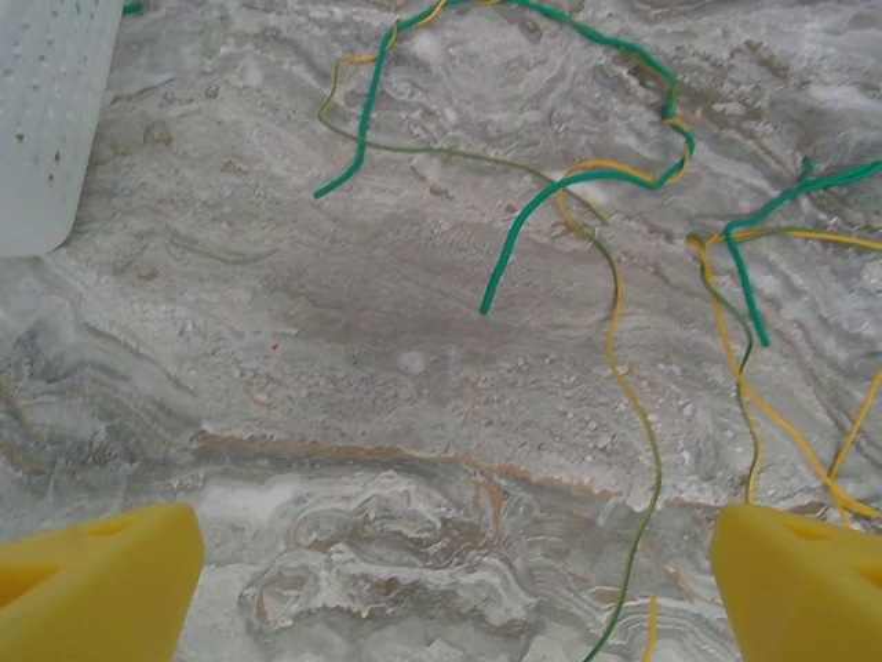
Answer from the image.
Q: Determine the left-right offset of the white perforated plastic basket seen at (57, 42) from the fingertips. [inches]
A: Around 5.8 inches to the left.
Q: Tell me how much farther the gripper must advance to line up with the white perforated plastic basket. [inches]
A: About 6.1 inches along the axis.
